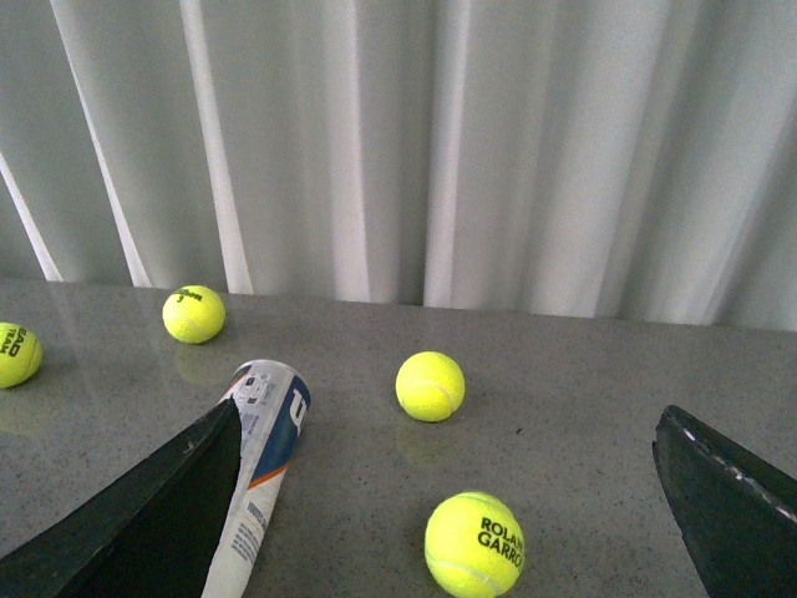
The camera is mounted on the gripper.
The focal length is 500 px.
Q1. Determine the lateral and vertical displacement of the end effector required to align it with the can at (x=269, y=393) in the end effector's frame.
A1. Left 11.6 cm / down 19.9 cm

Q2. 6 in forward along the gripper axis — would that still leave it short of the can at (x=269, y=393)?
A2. Yes

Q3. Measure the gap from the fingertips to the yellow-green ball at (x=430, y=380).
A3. Roughly 35.9 cm

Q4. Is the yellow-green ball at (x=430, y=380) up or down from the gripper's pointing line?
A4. Down

